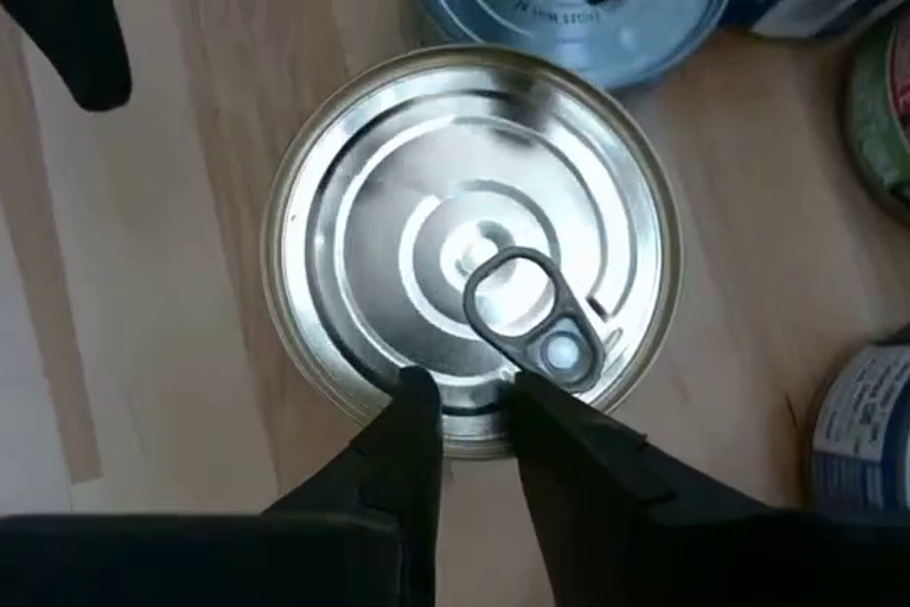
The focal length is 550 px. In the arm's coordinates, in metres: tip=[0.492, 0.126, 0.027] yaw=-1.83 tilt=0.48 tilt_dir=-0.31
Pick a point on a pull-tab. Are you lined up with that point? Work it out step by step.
Pull-tab: at (531, 321)
Spot straight below the gripper: (481, 399)
Gap right in the image ≈ 0.011 m
Gap up in the image ≈ 0.016 m
Image right, in the arm's axes = (cos(yaw), sin(yaw)) = (cos(-1.83), sin(-1.83)) = (-0.256, -0.967)
Image up, in the arm's axes = (-sin(yaw), cos(yaw)) = (0.967, -0.256)
Move = gap right * image right + gap up * image up = 0.011 * (-0.256, -0.967) + 0.016 * (0.967, -0.256) = (0.013, -0.015) m
Goal = tip + move = (0.492, 0.126) + (0.013, -0.015) = (0.505, 0.111) m
Distance to move = sqrt(0.013^2 + (-0.015)^2) = 0.01985 m
Lined up (within 0.02 m)? 0.01985 < 0.02, so yes
